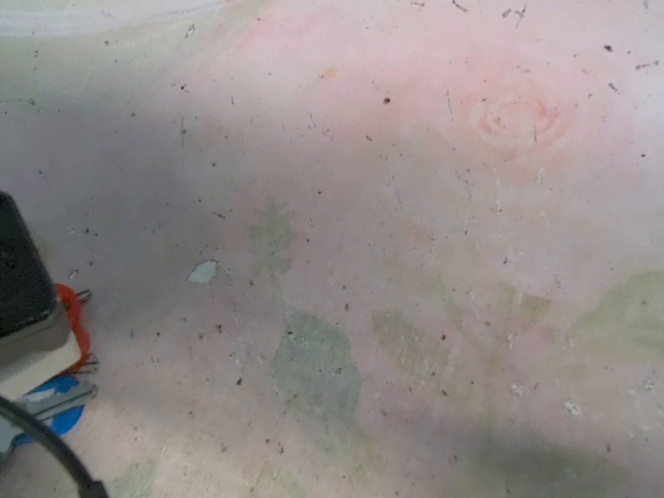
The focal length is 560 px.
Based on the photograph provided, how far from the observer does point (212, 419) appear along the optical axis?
20.2 centimetres

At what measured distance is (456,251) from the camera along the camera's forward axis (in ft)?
0.707

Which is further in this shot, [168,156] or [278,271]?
[168,156]

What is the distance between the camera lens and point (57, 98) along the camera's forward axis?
0.303 meters

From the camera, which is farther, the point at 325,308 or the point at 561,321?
the point at 325,308

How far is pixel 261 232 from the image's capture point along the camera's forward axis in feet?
0.778

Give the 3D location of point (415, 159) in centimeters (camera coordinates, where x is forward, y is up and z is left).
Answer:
(24.0, 3.4, -3.6)

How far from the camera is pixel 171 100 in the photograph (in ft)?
0.935

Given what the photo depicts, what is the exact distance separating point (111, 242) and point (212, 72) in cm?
9.5

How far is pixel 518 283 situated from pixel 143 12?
0.797 ft

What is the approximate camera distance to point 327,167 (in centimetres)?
24.7

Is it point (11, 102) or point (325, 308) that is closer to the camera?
point (325, 308)

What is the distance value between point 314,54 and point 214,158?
0.069 meters

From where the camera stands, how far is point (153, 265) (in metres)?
0.240

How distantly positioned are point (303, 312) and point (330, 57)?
124 millimetres

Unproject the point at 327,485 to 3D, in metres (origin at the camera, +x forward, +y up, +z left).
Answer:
(0.183, -0.075, 0.001)

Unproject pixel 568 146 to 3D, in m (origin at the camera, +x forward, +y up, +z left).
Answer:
(0.228, 0.037, -0.095)

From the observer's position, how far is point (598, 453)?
0.172 meters

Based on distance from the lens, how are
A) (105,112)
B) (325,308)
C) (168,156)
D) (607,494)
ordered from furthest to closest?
(105,112)
(168,156)
(325,308)
(607,494)

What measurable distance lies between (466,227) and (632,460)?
95 mm

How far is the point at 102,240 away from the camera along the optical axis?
9.91 inches

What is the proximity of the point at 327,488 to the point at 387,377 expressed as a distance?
0.135 feet

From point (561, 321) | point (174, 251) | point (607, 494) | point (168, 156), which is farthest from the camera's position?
point (168, 156)
